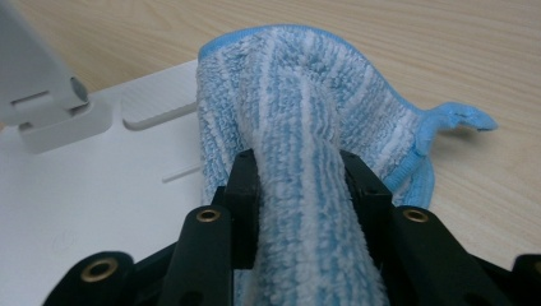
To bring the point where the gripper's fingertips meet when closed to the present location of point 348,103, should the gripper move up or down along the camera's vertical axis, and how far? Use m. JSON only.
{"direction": "up", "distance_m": 0.027}

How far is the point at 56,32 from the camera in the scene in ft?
0.86

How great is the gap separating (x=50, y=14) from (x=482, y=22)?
39.3 centimetres

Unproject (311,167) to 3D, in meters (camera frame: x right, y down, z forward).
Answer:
(0.012, 0.004, 0.077)

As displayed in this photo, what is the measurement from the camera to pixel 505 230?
0.388 ft

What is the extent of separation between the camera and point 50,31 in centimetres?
26.4

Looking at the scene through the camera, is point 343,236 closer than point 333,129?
Yes

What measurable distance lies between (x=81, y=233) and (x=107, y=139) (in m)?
0.06

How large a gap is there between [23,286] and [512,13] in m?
0.34

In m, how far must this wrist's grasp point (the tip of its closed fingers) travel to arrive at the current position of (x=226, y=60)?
0.06

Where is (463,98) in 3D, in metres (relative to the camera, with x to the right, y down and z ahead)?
(0.113, -0.032, 0.161)

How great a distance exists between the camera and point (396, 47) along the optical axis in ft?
0.63

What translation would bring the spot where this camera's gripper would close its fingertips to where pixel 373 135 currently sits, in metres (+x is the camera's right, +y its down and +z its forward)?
(0.035, -0.014, 0.006)

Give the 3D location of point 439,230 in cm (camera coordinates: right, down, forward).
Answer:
(4.0, 1.8, 6.4)

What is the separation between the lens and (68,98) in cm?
15.3

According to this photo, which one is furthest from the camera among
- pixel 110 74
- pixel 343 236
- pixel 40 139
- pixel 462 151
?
pixel 110 74

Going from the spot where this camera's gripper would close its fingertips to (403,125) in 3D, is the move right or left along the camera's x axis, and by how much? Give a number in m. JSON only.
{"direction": "right", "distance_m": 0.049}

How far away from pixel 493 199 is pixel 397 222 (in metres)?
0.09

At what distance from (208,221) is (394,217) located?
4.6 cm

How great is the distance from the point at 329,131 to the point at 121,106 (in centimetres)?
15.4

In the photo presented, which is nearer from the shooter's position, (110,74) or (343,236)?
(343,236)

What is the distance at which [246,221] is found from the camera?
70 mm

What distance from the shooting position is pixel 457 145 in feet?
0.47

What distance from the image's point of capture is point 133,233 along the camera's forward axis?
5.35 inches

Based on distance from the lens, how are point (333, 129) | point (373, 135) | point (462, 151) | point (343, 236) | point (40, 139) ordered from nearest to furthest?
point (343, 236)
point (333, 129)
point (373, 135)
point (462, 151)
point (40, 139)

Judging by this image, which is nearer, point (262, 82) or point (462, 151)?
point (262, 82)

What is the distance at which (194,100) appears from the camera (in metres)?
0.18
